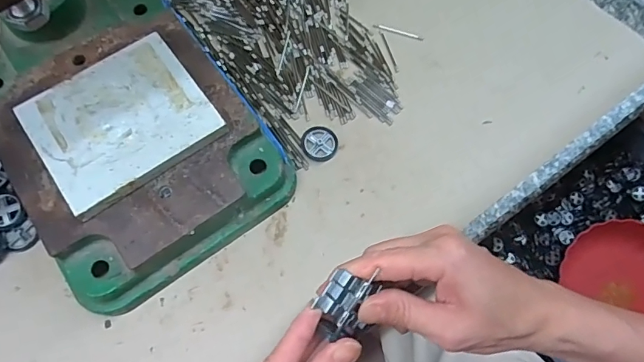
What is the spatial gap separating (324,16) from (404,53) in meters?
0.077

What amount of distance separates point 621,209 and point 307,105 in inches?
26.53

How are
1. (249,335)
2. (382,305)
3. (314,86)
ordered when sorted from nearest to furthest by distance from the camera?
(382,305), (249,335), (314,86)

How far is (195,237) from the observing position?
282mm

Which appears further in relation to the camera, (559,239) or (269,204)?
(559,239)

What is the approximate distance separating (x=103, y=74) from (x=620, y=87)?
399 mm

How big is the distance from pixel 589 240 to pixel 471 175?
52.6 cm

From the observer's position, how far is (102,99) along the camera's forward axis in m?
0.297

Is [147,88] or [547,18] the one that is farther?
[547,18]

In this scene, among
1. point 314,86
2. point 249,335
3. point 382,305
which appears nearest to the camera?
point 382,305

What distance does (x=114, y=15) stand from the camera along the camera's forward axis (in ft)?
1.146

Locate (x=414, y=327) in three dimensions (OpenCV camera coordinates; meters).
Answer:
(0.052, 0.082, 0.251)

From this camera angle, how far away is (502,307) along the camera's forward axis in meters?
0.244

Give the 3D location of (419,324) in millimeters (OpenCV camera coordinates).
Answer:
(55, 80, 250)

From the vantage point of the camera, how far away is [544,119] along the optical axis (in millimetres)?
348

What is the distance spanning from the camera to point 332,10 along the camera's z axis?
15.39 inches

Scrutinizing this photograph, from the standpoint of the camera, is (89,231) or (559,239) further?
(559,239)

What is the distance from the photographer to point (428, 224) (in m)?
0.320

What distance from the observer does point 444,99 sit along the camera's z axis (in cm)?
35.9

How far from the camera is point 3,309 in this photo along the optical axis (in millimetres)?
299

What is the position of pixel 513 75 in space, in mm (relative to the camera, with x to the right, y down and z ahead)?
(155, -85, 361)

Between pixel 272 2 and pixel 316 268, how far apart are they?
0.765 feet

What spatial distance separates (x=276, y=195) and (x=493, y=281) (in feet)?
0.494
